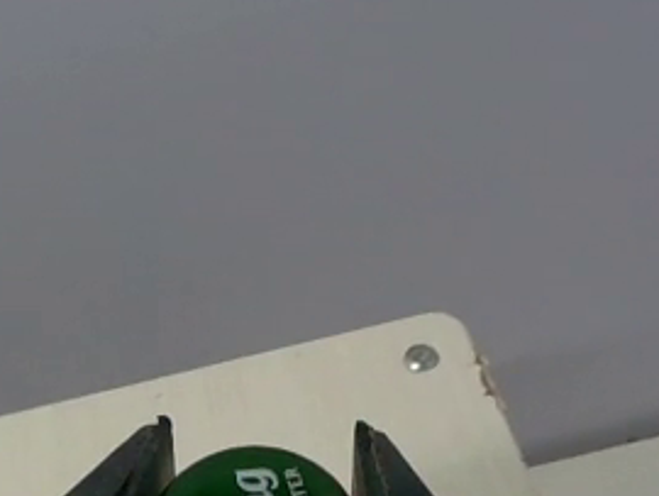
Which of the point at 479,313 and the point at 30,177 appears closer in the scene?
the point at 30,177

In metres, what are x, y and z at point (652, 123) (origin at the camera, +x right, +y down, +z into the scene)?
(0.168, -0.064, 0.510)

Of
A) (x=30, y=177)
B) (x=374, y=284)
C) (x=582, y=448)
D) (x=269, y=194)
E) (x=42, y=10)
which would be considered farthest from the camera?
(x=582, y=448)

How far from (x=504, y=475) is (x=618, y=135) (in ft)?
0.851

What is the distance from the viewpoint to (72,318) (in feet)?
1.667

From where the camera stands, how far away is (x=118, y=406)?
1.110 feet

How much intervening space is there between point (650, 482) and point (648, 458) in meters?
0.020

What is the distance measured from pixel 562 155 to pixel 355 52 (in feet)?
0.451

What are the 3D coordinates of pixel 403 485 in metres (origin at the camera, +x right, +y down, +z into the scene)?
(0.009, 0.029, 0.117)

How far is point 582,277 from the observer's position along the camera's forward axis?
0.584m

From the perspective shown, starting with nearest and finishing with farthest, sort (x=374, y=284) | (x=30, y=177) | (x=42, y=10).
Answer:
(x=42, y=10) → (x=30, y=177) → (x=374, y=284)

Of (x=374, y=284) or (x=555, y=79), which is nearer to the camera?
(x=555, y=79)

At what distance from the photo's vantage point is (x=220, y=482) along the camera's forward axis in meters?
0.118

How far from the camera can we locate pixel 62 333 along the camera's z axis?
1.685ft

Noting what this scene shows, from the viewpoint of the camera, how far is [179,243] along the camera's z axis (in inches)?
19.29

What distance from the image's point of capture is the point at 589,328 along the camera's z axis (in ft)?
2.038

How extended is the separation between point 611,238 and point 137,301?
274 millimetres

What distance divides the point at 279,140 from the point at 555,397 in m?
0.314

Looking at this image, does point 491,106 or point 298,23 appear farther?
point 491,106

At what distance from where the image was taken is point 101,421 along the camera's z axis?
0.334 m

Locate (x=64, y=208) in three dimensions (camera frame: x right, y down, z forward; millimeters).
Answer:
(-127, -18, 458)

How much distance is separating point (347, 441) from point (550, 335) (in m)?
0.328

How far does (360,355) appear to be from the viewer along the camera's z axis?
0.346 m
